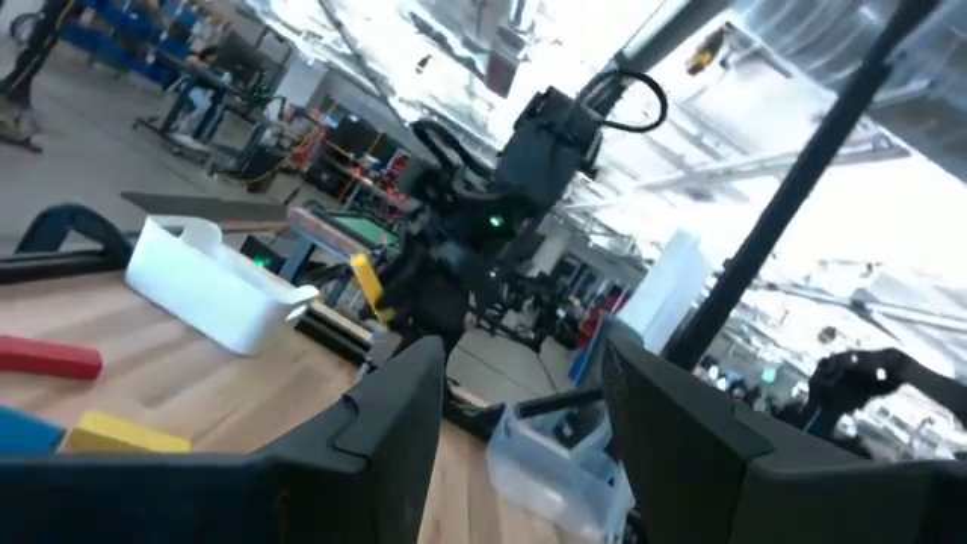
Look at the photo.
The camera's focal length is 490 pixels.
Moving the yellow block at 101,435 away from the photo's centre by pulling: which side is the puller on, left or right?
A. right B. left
B
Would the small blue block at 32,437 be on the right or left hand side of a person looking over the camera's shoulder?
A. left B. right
A
